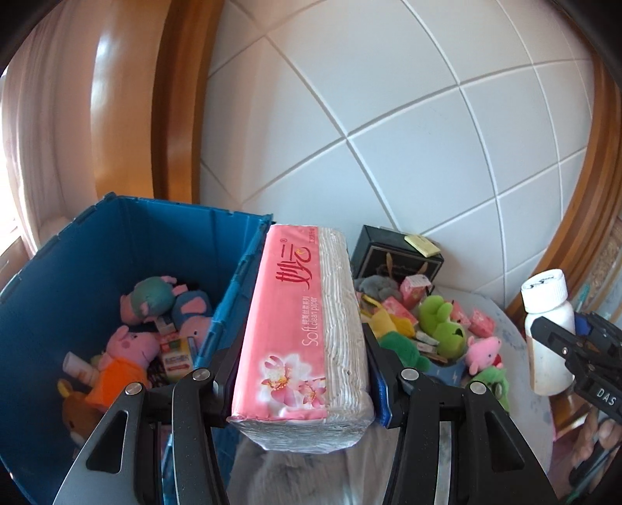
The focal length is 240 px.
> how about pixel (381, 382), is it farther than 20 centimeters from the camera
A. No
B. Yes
A. No
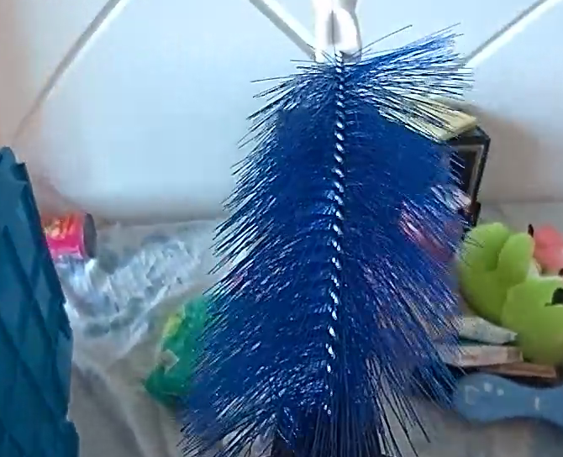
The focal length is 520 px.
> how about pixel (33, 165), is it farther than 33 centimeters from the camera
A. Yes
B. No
A. Yes
